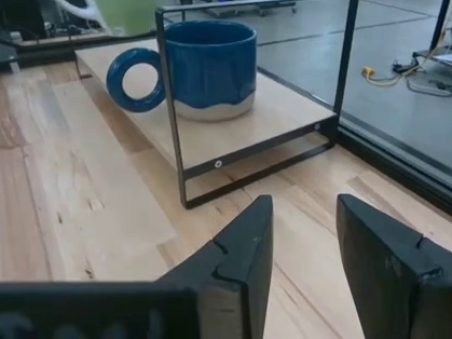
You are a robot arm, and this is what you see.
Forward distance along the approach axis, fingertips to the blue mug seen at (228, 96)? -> The blue mug seen at (228, 96) is 278 mm ahead.
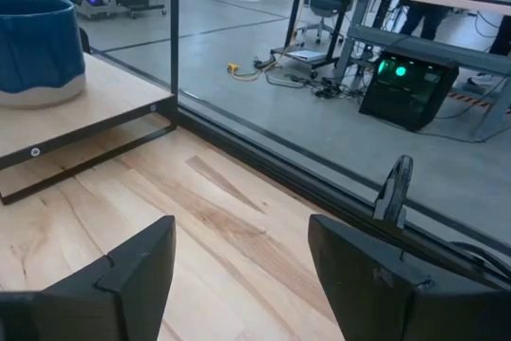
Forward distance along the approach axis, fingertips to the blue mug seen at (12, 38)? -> The blue mug seen at (12, 38) is 196 mm ahead.
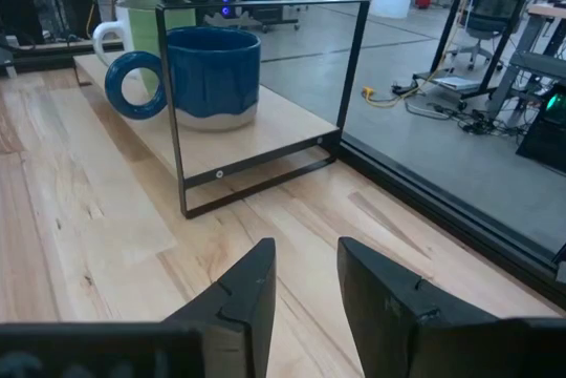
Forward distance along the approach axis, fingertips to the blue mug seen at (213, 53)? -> The blue mug seen at (213, 53) is 253 mm ahead.
